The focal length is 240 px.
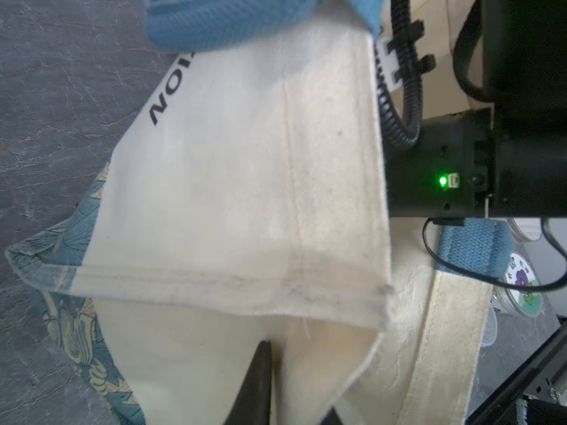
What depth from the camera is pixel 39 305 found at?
0.614 feet

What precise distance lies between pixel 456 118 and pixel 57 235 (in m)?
0.306

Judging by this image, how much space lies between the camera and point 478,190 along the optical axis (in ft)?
0.395

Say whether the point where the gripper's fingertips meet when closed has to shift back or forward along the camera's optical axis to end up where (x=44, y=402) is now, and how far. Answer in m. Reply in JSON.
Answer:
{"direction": "forward", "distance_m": 0.080}

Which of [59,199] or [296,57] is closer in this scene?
[296,57]

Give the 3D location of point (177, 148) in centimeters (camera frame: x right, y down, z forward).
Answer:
(-4.2, -2.4, 9.4)

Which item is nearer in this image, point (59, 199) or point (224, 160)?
point (224, 160)

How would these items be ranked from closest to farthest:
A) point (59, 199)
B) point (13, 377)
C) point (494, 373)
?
point (13, 377) < point (59, 199) < point (494, 373)

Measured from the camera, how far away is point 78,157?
0.231 m

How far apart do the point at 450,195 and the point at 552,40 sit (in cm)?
6.6

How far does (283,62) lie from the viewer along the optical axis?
66 millimetres

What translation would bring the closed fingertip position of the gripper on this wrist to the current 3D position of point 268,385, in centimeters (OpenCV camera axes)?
(-0.3, -0.3, -2.4)

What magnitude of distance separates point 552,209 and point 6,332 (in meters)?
0.351

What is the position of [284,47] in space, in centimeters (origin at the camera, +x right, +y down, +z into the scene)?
(0.0, -4.2, 6.5)

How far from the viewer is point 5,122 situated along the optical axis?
0.705 feet

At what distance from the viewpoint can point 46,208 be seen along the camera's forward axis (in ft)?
0.686

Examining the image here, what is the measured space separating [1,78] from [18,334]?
22.3 centimetres

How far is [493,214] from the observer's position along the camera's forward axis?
0.405ft

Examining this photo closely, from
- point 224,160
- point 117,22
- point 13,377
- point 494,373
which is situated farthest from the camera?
point 494,373

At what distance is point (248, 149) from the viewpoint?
77 mm

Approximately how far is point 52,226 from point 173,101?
20.5 cm

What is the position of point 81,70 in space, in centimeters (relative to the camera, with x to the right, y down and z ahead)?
(-22.0, -14.5, 25.6)

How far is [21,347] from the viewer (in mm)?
178

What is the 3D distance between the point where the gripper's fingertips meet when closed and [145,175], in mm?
90

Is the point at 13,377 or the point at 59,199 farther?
the point at 59,199

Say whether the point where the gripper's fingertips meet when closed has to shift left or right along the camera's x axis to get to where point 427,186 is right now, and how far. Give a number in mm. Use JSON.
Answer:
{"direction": "right", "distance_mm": 80}

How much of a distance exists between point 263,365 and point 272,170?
58 millimetres
